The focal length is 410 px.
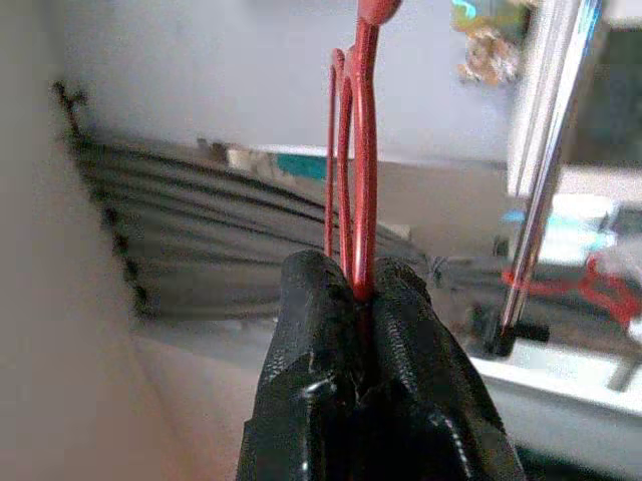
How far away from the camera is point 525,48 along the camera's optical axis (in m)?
0.901

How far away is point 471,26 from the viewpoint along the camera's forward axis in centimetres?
93.5

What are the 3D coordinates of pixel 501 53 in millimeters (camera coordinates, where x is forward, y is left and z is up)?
(933, -414, 421)

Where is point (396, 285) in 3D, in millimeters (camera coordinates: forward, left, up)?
(79, -15, -9)

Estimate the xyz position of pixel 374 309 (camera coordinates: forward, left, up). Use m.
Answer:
(0.075, -0.010, -0.013)

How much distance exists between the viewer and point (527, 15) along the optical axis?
0.875 m

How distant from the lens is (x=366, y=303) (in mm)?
77

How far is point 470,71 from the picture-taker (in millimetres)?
996

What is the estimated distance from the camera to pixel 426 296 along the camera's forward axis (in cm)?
8.7

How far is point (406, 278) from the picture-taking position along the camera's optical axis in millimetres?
85

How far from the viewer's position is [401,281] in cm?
8.1

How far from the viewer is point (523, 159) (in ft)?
2.646
